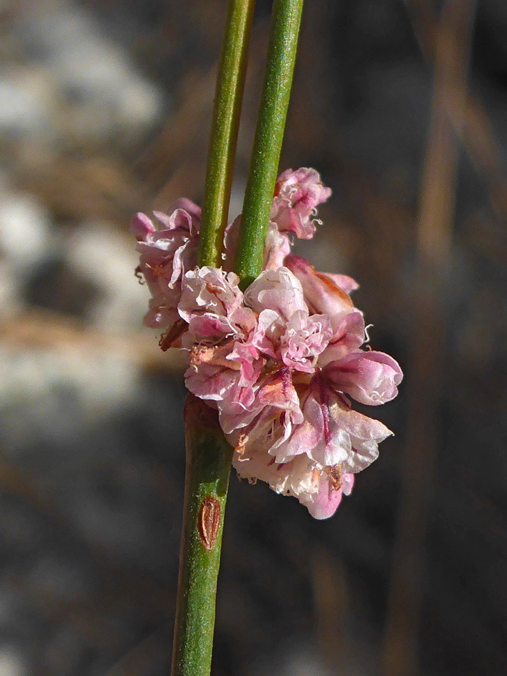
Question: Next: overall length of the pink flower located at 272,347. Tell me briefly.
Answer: 1.3 cm or so.

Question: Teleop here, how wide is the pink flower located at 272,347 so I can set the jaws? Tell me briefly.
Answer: Around 0.7 cm across.

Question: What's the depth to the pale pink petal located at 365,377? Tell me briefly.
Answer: 4.4 cm, roughly.

